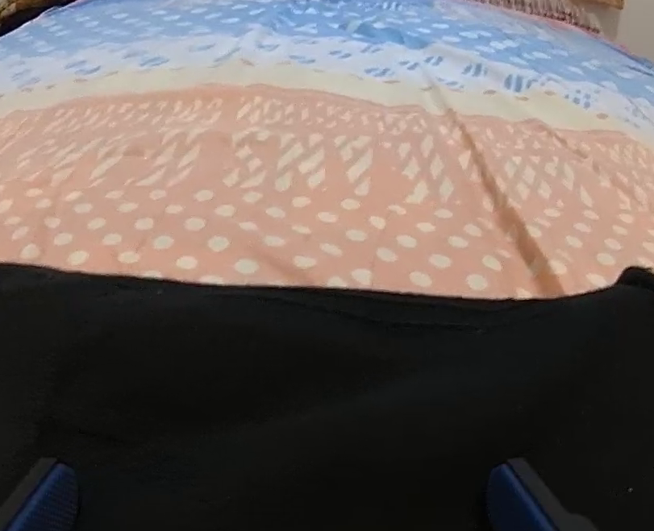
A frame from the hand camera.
1. is the point at <461, 445> nearer to camera compared to the point at <75, 253>
Options: No | Yes
Yes
2. How much further away from here is the point at <506, 19> than the point at <316, 374>?
Options: 87cm | 40cm
87cm
3. Quick one: how much further out is the point at <451, 73> than the point at <404, 140>?
Options: 7cm | 33cm | 73cm | 15cm
15cm
4. What's the camera depth reading for the point at <0, 258>?
Options: 36cm | 73cm | 18cm | 9cm
18cm
5. Measure the straight-line distance from the point at <0, 258> to the point at <451, 73>.
Options: 42cm | 99cm | 64cm
42cm
6. Can you estimate how far the point at <461, 445> is from the point at <404, 140>?
Options: 23cm | 11cm | 6cm
23cm
